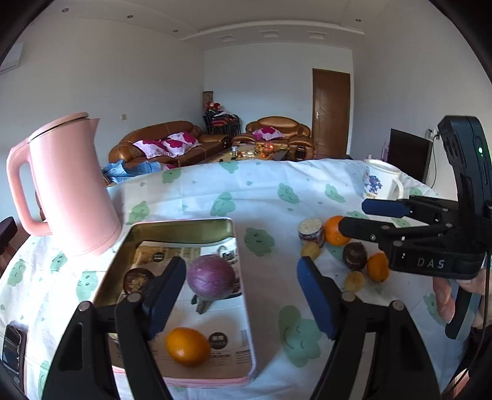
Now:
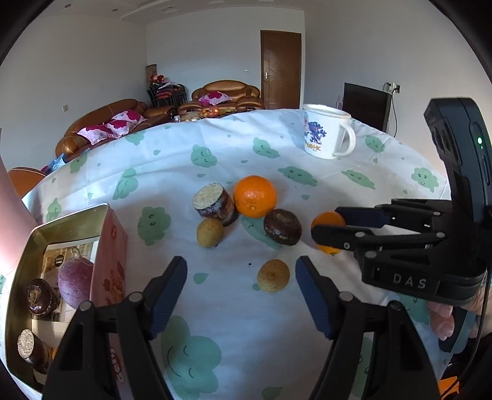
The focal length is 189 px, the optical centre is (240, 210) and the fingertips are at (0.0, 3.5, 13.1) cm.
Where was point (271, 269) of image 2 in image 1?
[355, 276]
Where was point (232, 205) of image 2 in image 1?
[324, 235]
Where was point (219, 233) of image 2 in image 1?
[318, 252]
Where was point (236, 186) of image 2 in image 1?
[327, 221]
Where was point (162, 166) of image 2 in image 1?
[254, 195]
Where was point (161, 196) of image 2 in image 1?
[259, 221]
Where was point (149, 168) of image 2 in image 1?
[244, 195]
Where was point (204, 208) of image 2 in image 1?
[309, 234]
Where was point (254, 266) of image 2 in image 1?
[339, 276]
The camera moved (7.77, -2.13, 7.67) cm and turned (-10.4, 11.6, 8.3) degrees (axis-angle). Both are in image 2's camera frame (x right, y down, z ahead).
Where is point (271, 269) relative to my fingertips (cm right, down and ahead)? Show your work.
Match in image 1: (355, 276)
Lens distortion: too large to triangulate
Estimated depth ≈ 13.8 cm
Right of the camera ≈ 2.3 cm
Down from the camera ≈ 4.5 cm
Offset = (right, down, depth) - fingertips = (2.3, 4.5, 13.8) - (0.0, 3.5, 13.1) = (2.3, 1.0, 0.7) cm
Between the fingers? maybe
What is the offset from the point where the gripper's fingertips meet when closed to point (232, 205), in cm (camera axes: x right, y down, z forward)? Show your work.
Match in image 1: (324, 235)
Lens distortion: too large to triangulate
Estimated depth ≈ 19.7 cm
Right of the camera = (x - centre x) * depth / focal length = (232 - 240) * 19.7 / 189 = -0.8 cm
Down from the camera = (y - centre y) * depth / focal length = (205 - 210) * 19.7 / 189 = -0.5 cm
Offset = (right, down, depth) - fingertips = (-0.8, -0.5, 19.7) - (0.0, 3.5, 13.1) = (-0.8, -4.0, 6.6) cm
Between the fingers? no
